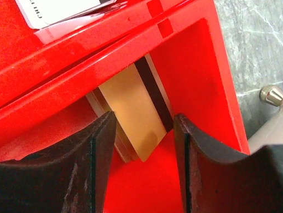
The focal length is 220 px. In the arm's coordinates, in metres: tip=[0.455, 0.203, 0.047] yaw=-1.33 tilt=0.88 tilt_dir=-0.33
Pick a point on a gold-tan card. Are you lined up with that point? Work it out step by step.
Gold-tan card: pixel (132, 108)
Where the gripper would land if lowered straight down: (132, 107)
Offset right in the picture: about 0.000 m
Offset up in the picture: about -0.001 m
Picture right, in the arm's axes = (cos(yaw), sin(yaw)) = (cos(-1.33), sin(-1.33)) = (0.238, -0.971)
Picture up, in the arm's axes = (-sin(yaw), cos(yaw)) = (0.971, 0.238)
Move = offset right * picture right + offset up * picture up = 0.000 * (0.238, -0.971) + (-0.001) * (0.971, 0.238) = (-0.001, 0.000) m
Target = tip + move = (0.455, 0.203) + (-0.001, 0.000) = (0.454, 0.203) m
Distance to move = sqrt((-0.001)^2 + 0.000^2) = 0.001 m
Lined up (within 0.02 m)? 0.001 < 0.02, so yes
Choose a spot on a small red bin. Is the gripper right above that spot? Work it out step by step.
Small red bin: pixel (204, 58)
Where the gripper would land if lowered straight down: (132, 107)
Offset right in the picture: about 0.019 m
Offset up in the picture: about 0.039 m
Picture right, in the arm's axes = (cos(yaw), sin(yaw)) = (cos(-1.33), sin(-1.33)) = (0.238, -0.971)
Picture up, in the arm's axes = (-sin(yaw), cos(yaw)) = (0.971, 0.238)
Move = offset right * picture right + offset up * picture up = 0.019 * (0.238, -0.971) + 0.039 * (0.971, 0.238) = (0.042, -0.009) m
Target = tip + move = (0.455, 0.203) + (0.042, -0.009) = (0.497, 0.194) m
Distance to move = sqrt(0.042^2 + (-0.009)^2) = 0.043 m
Lined up (within 0.02 m)? 0.043 >= 0.02, so no
